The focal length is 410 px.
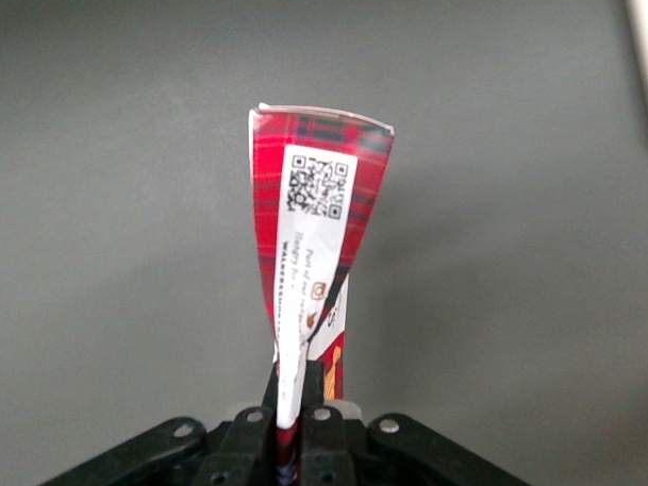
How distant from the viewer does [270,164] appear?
0.374ft

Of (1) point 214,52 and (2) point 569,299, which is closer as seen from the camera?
(1) point 214,52

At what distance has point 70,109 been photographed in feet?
1.157

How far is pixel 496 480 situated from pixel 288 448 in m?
0.057

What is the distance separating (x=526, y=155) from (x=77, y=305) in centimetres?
43.4

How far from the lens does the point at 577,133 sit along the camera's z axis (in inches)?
14.74

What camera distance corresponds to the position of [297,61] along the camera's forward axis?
1.167 feet

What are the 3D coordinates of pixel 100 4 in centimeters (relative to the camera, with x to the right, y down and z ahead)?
(-18.5, -19.8, 34.3)

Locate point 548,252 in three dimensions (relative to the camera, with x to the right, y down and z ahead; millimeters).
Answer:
(214, 9, 390)

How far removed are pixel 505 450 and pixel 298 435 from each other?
1.284 ft

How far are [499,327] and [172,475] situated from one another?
361 millimetres

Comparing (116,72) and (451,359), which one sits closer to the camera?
(116,72)

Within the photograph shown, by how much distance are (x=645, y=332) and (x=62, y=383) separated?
0.569 meters

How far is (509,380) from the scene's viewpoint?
1.335 ft

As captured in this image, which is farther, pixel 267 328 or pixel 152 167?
pixel 267 328

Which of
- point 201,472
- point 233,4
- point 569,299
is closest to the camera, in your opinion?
point 201,472

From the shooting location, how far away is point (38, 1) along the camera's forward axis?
0.340m

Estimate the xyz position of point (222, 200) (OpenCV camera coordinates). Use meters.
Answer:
(-0.090, -0.038, 0.370)

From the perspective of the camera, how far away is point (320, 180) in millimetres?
114

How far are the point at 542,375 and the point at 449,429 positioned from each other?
107 millimetres

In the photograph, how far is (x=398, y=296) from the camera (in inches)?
15.33

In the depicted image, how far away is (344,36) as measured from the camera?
35.5 centimetres

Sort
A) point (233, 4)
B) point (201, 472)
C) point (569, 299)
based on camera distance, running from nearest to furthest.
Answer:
point (201, 472) < point (233, 4) < point (569, 299)
